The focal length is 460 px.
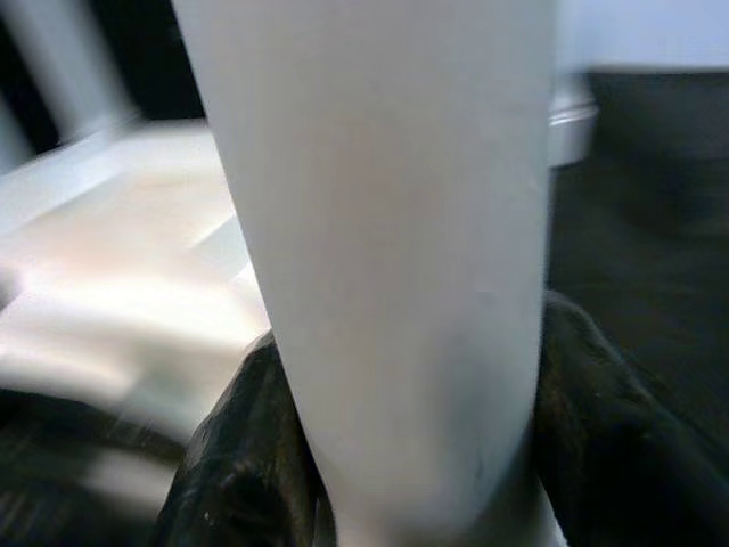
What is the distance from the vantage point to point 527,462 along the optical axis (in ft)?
0.215

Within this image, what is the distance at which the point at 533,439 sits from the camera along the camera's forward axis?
0.065 metres

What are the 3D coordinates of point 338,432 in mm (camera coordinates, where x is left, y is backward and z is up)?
(3, -61, -22)

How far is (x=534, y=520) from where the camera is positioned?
0.229 feet

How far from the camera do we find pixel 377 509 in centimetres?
6.4

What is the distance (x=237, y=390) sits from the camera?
0.064 meters

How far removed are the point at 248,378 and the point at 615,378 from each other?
0.158 ft

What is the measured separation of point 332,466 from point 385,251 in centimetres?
3.2

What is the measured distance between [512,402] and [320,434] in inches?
1.01

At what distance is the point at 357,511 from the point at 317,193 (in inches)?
1.77

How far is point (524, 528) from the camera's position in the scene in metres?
0.069

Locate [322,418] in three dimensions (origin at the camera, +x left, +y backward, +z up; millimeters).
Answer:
(5, -61, -20)

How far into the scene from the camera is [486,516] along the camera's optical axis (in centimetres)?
6.5

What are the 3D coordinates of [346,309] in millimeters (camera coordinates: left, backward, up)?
(2, -54, -5)

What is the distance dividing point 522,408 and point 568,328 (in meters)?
0.013

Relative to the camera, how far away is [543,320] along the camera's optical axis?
0.067 meters

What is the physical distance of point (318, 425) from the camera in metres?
0.062

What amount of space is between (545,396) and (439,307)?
23 mm
